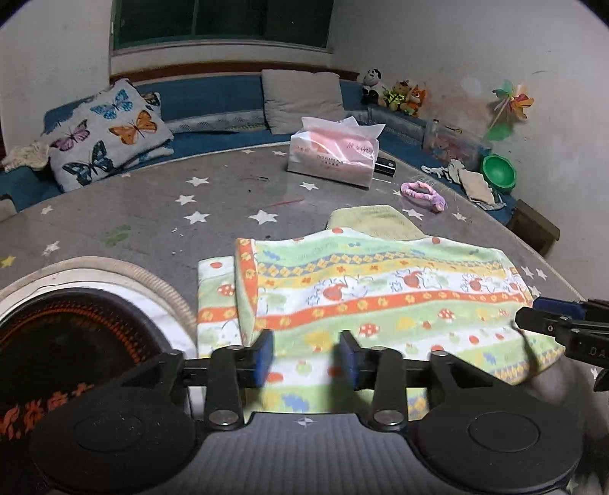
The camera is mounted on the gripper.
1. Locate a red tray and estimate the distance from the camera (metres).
can't see any red tray
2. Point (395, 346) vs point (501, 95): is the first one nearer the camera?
yes
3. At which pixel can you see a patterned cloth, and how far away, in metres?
(373, 301), 0.193m
